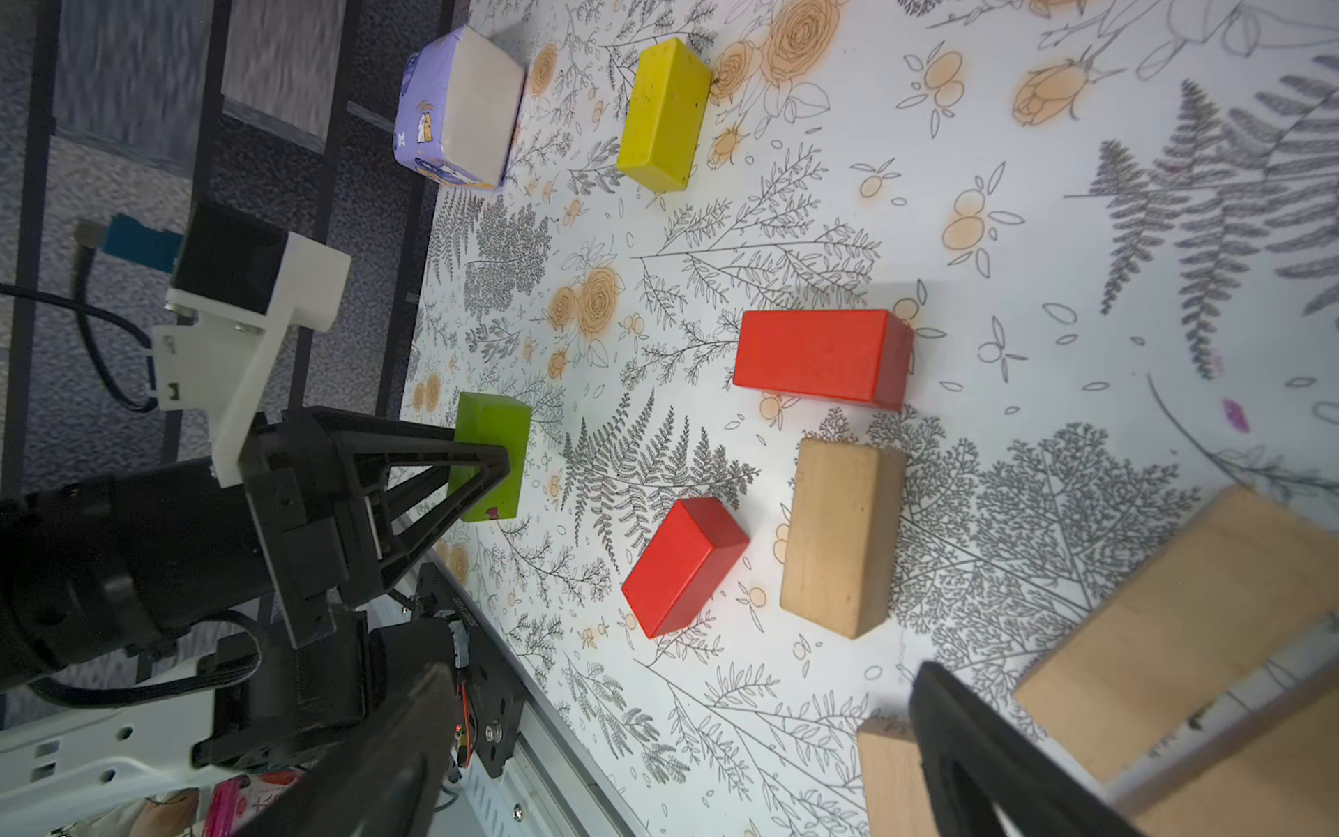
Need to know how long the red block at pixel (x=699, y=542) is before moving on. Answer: Somewhere around 2.5 inches.
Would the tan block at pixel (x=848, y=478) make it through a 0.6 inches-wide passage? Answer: no
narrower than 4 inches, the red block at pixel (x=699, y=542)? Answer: yes
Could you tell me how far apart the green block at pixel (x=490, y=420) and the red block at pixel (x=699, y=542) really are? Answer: Looks like 4.9 inches.
